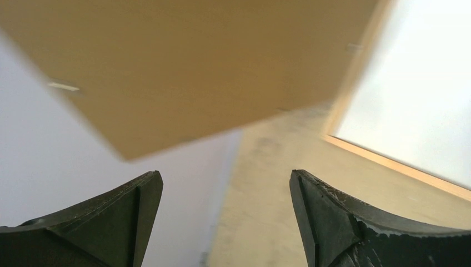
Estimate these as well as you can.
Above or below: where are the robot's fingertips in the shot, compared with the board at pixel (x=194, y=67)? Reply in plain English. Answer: The robot's fingertips appear below the board at pixel (x=194, y=67) in the shot.
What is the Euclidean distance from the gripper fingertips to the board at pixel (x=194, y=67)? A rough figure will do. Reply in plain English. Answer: About 18 cm.
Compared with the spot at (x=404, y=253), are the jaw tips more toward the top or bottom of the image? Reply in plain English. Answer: The jaw tips are closer to the top edge than the spot at (x=404, y=253).
